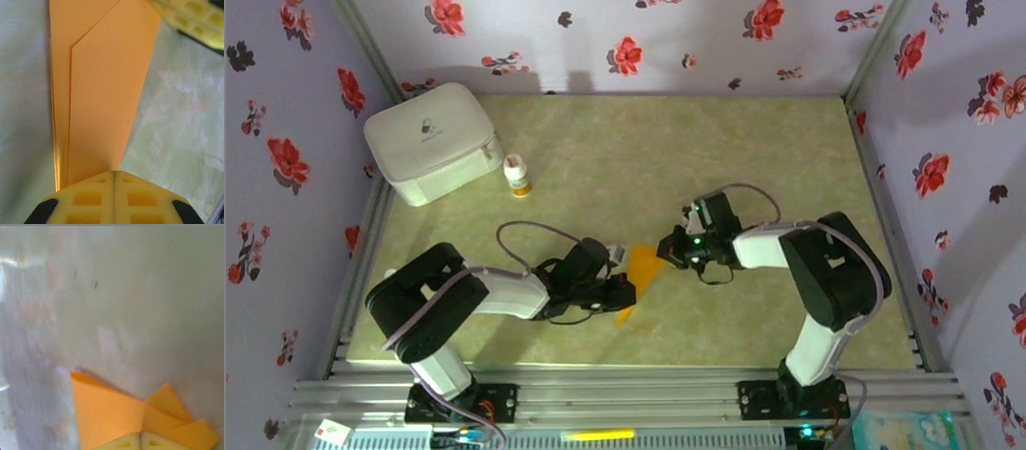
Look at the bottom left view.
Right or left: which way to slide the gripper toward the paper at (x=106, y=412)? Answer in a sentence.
It's left for the paper at (x=106, y=412).
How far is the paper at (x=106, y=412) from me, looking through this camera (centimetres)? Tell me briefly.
Roughly 10.8 centimetres.
